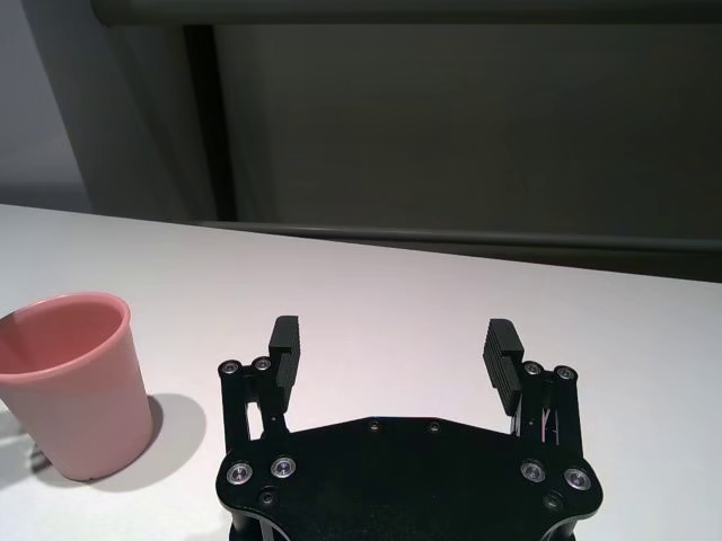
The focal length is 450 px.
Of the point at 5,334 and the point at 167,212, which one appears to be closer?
the point at 5,334

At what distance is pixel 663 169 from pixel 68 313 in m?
0.99

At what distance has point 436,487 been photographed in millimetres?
100

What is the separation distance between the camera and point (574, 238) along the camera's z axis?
0.76 m

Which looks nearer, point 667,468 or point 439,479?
point 439,479

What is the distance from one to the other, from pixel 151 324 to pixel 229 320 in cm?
6.3

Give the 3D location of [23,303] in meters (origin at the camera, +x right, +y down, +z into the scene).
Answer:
(-0.298, 0.025, 0.385)

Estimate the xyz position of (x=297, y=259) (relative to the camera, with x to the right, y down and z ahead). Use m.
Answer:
(-0.067, -0.016, 0.450)

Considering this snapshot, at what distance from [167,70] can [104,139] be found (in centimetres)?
23.4

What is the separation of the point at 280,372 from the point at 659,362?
0.977 feet

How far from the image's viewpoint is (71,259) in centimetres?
45.4

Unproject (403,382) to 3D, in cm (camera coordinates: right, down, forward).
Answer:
(2.7, 7.3, 30.3)

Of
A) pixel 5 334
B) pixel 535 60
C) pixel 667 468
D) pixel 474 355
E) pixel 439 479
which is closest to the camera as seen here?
pixel 439 479

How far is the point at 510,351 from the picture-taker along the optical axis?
5.99 inches

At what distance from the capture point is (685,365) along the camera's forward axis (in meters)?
0.32

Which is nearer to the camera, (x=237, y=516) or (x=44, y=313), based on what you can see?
(x=237, y=516)

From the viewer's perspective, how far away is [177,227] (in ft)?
1.71

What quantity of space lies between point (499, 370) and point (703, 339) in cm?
28.4

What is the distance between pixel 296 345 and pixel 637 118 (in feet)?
2.93

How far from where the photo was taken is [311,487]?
100mm

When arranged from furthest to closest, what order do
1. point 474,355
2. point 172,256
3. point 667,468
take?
point 172,256
point 474,355
point 667,468

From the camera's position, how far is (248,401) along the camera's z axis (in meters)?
0.14

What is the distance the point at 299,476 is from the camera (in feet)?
0.34
